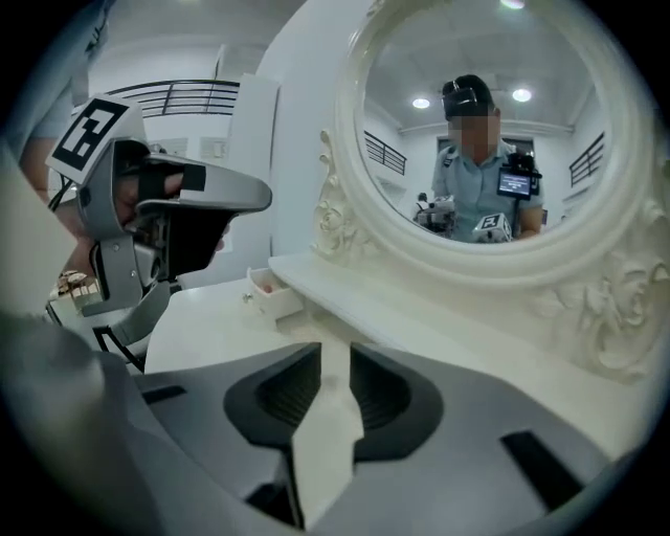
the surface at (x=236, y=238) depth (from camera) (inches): 31.5
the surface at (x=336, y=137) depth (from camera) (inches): 10.7
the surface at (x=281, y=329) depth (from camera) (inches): 10.4
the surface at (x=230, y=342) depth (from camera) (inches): 8.6
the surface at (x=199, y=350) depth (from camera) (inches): 7.4
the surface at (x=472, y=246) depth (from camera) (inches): 5.8
